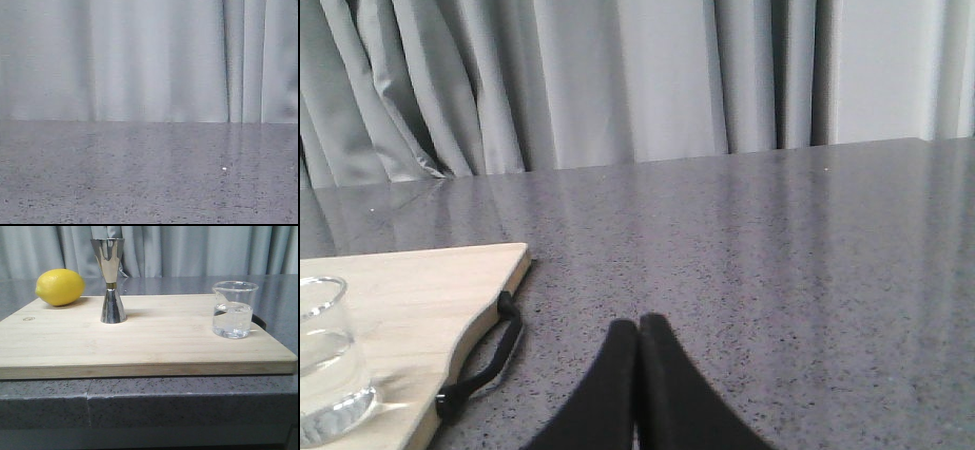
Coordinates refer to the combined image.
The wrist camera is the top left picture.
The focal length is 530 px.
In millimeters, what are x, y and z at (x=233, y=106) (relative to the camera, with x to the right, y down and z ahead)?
(120, -8, 746)

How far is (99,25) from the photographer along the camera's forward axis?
73.6 cm

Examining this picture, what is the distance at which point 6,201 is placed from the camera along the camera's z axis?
477 mm

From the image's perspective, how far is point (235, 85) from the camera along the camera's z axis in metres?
0.740

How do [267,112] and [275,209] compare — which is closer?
[275,209]

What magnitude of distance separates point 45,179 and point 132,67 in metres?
0.261

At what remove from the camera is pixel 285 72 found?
71.5 centimetres

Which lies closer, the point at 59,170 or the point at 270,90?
the point at 59,170

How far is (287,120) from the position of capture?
73.3 centimetres

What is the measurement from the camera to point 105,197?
478 mm

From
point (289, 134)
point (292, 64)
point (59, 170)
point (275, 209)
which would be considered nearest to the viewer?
point (275, 209)

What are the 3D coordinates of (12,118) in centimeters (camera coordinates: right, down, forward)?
(-18.8, 1.0, 77.0)

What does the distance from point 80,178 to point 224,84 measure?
0.953ft

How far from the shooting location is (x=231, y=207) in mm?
448

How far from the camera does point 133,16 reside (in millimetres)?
729

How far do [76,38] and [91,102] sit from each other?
9.1 centimetres

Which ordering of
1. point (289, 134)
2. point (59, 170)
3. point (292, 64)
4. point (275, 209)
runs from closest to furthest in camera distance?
1. point (275, 209)
2. point (59, 170)
3. point (289, 134)
4. point (292, 64)

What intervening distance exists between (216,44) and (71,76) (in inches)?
8.02

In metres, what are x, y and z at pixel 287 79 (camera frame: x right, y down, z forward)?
(0.192, -0.045, 0.719)

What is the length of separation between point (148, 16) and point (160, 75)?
0.266ft

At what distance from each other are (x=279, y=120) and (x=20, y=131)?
0.348 meters

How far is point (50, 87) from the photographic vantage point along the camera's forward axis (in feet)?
2.479

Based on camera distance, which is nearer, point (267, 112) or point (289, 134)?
point (289, 134)
